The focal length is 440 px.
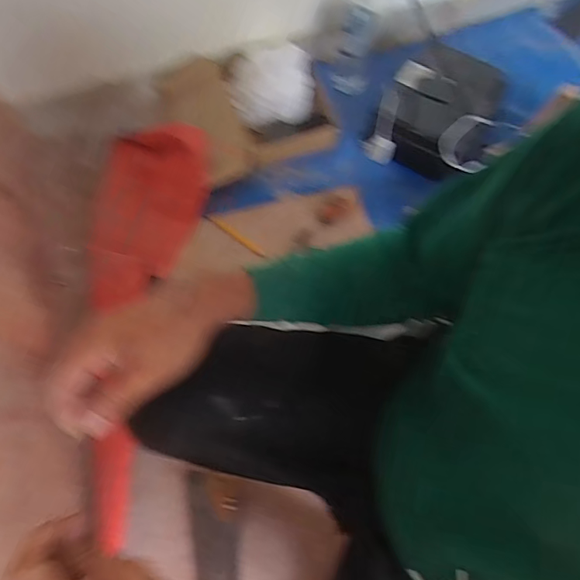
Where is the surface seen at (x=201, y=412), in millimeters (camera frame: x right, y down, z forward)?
(-86, 120, 436)

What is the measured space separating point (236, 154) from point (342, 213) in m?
0.276

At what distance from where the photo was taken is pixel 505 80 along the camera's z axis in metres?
1.016

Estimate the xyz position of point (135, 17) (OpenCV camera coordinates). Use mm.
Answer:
(-345, -608, 991)

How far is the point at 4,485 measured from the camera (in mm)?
577

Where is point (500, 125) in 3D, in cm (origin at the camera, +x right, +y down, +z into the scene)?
(47.7, -37.3, 100.5)

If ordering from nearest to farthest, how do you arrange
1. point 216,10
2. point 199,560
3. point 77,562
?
point 77,562
point 199,560
point 216,10

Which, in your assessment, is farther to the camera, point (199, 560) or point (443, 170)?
point (443, 170)

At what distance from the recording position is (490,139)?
96.4 centimetres

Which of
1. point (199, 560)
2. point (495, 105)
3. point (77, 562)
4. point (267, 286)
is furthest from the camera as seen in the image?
point (495, 105)

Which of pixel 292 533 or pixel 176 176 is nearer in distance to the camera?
pixel 292 533

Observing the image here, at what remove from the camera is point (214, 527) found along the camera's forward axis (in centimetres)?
77.1

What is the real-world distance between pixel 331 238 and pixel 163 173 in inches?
15.82

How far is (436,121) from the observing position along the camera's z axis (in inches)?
40.11

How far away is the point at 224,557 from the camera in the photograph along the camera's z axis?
76.0cm

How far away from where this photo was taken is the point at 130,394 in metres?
0.358

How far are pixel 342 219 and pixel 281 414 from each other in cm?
61.1

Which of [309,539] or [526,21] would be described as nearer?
[309,539]

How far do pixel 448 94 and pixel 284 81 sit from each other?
37.3cm

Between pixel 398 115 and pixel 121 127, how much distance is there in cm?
66.1

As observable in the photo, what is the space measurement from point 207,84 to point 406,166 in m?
0.512

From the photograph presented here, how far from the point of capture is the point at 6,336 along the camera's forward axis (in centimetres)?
70.3

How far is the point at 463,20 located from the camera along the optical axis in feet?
3.784
